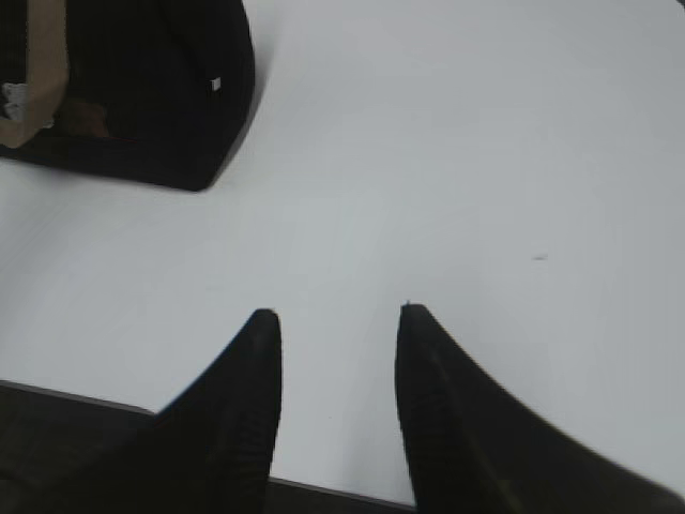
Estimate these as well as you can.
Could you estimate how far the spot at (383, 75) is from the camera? 19.0 in
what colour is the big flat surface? It's a pale grey-white.
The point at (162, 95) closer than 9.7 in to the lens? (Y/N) N
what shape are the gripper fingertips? Tapered, narrowing toward the tips
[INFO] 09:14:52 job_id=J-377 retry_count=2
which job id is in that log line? J-377
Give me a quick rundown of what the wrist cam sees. Two dark gripper fingers reach in from the bottom over a mostly bare, pale surface. A dark object with a brown strip sits in the top left corner, and there's a small dark mark on the right side of the surface. The area past the surface's near edge is dark.
